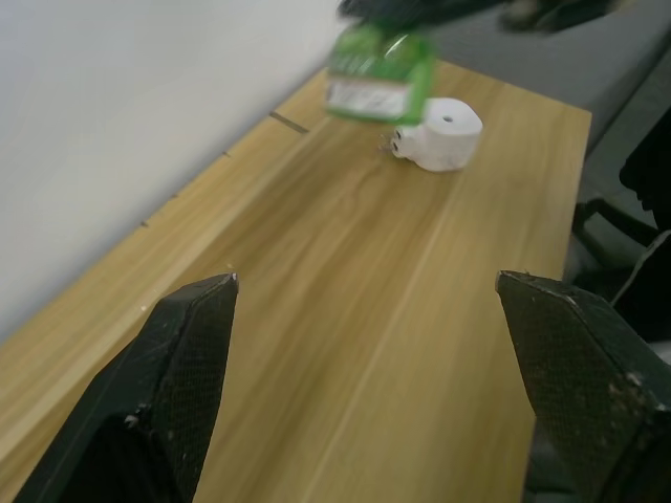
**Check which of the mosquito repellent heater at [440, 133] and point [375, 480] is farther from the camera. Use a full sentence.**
Comparing point [375, 480] and the mosquito repellent heater at [440, 133], the more distant object is the mosquito repellent heater at [440, 133].

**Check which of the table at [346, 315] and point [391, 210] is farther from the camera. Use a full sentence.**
Comparing point [391, 210] and the table at [346, 315], the more distant object is point [391, 210].

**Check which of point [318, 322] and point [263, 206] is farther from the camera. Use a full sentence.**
Comparing point [263, 206] and point [318, 322], the more distant object is point [263, 206].

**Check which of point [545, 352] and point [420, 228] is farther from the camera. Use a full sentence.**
Comparing point [420, 228] and point [545, 352], the more distant object is point [420, 228].

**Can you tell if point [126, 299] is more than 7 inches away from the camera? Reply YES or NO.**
YES

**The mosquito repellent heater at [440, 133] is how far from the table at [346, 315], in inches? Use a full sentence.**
The mosquito repellent heater at [440, 133] lies at a distance from the table at [346, 315] of about 7.5 inches.

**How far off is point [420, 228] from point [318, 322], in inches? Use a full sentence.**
Measured in 3D, the distance from point [318, 322] to point [420, 228] is 5.4 inches.

